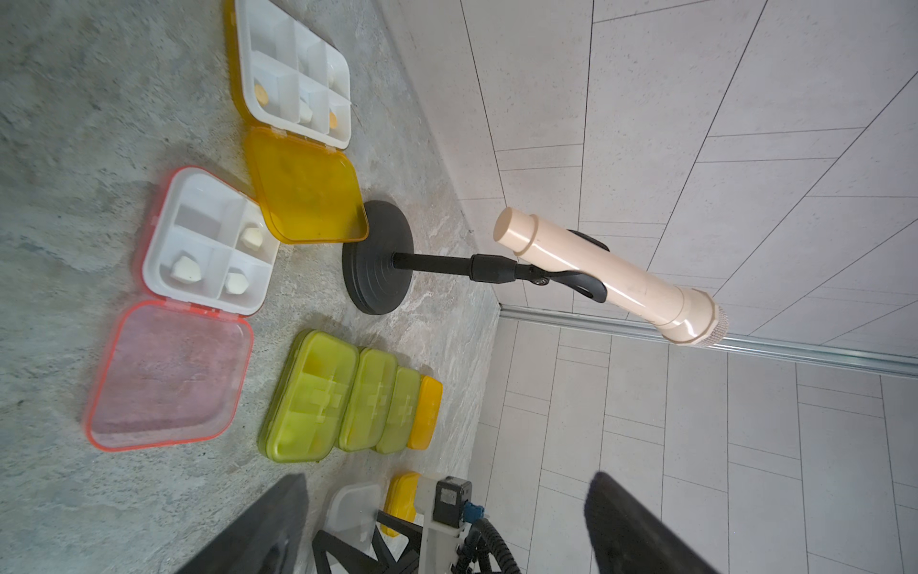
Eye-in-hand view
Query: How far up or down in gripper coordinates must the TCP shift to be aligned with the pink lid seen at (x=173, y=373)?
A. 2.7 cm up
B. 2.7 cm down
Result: B
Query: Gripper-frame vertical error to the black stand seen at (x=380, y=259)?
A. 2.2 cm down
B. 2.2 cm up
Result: A
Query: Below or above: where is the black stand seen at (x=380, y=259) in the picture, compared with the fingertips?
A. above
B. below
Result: A
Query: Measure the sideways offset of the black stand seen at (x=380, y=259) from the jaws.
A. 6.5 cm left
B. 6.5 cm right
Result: A
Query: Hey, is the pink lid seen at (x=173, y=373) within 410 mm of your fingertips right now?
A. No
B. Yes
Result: B
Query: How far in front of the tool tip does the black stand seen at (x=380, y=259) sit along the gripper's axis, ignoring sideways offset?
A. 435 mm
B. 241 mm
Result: B
